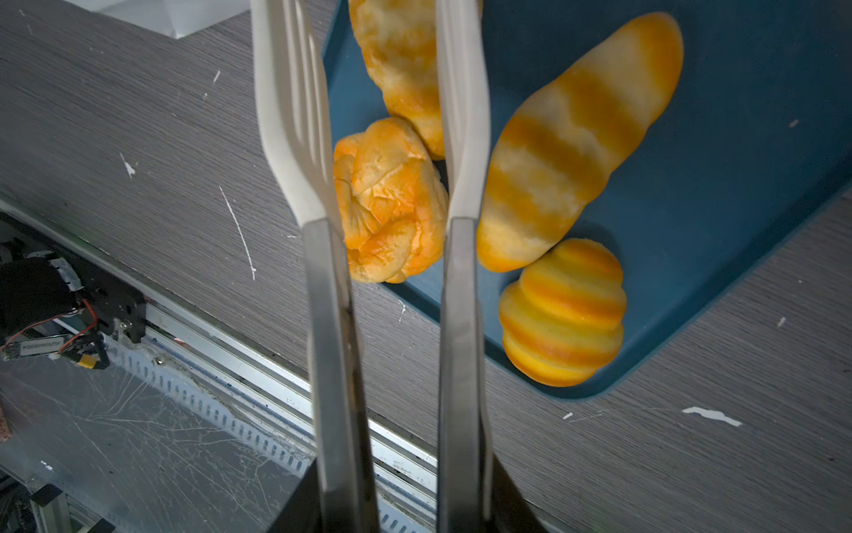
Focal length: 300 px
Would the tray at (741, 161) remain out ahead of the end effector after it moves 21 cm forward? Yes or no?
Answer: no
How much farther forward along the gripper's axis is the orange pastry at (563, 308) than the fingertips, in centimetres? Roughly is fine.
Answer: 7
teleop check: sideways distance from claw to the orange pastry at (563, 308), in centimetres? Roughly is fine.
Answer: 9 right
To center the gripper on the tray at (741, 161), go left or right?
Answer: right
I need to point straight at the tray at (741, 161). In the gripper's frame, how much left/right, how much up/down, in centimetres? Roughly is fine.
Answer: 18 right / 6 up
